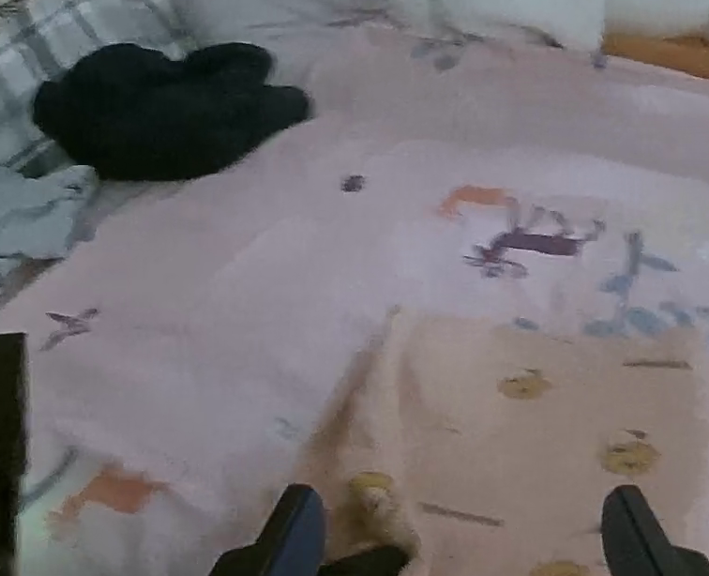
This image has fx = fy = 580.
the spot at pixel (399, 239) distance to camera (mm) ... 441
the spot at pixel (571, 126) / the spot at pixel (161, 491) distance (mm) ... 551
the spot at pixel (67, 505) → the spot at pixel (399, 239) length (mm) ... 297
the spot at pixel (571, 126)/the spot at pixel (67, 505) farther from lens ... spot at pixel (571, 126)
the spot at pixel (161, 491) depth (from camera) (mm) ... 256
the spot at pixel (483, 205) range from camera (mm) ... 474
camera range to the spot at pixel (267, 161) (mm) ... 624
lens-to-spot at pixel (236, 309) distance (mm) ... 381
